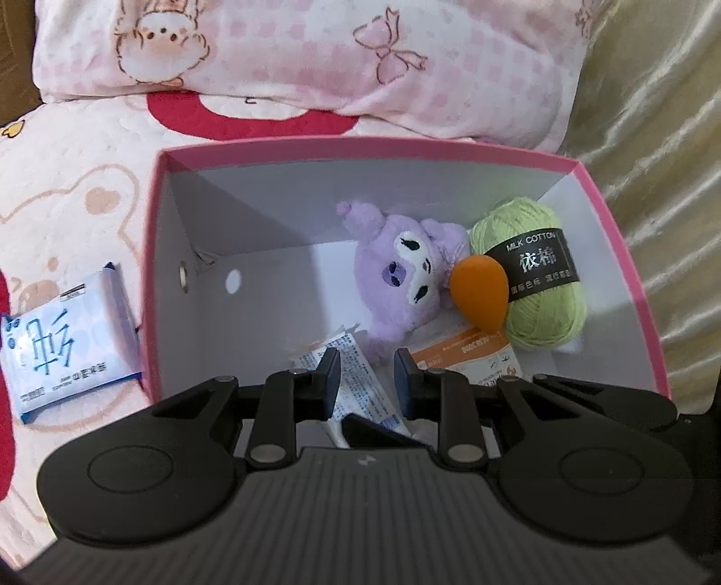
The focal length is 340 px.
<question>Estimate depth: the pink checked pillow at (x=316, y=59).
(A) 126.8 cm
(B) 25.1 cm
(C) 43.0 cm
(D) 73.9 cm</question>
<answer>B</answer>
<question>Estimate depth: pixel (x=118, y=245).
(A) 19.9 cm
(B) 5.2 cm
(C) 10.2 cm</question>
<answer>A</answer>
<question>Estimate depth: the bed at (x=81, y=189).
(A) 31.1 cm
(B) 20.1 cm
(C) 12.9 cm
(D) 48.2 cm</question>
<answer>B</answer>
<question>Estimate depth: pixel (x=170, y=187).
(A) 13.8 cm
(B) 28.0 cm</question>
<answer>A</answer>
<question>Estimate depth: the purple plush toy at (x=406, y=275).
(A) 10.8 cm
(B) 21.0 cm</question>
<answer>B</answer>
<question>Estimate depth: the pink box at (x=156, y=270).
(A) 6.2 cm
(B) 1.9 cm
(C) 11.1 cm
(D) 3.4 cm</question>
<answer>C</answer>
